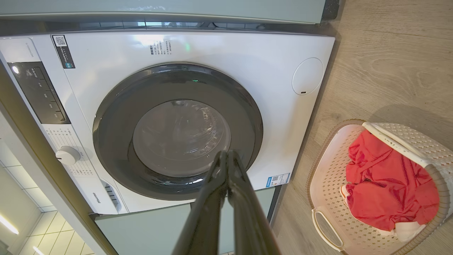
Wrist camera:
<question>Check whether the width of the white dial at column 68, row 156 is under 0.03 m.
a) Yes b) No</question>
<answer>b</answer>
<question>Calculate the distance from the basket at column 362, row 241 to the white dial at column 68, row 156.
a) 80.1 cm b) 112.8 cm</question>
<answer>a</answer>
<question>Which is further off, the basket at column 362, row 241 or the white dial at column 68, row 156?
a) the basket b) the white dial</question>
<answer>b</answer>
